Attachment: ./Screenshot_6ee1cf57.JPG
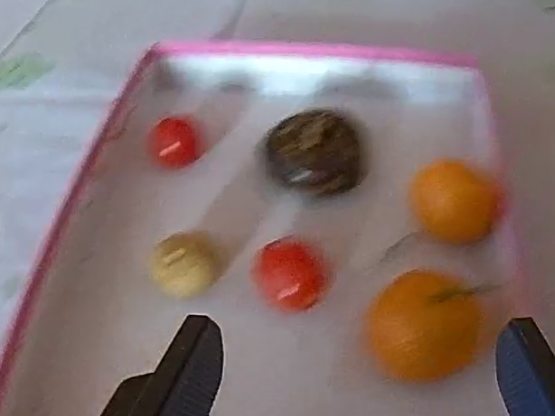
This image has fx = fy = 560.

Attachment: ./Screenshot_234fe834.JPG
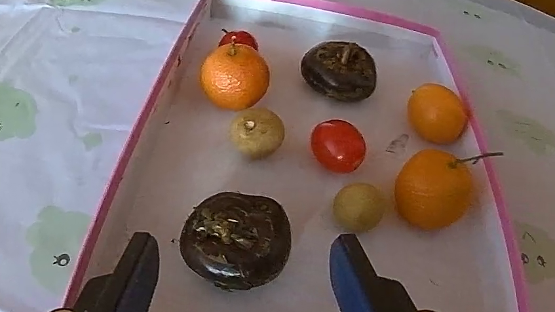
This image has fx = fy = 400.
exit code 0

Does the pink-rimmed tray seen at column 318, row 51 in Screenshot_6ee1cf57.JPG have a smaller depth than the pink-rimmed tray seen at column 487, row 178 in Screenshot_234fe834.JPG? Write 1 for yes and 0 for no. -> 0
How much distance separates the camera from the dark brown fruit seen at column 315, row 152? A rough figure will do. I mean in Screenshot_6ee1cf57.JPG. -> 248 mm
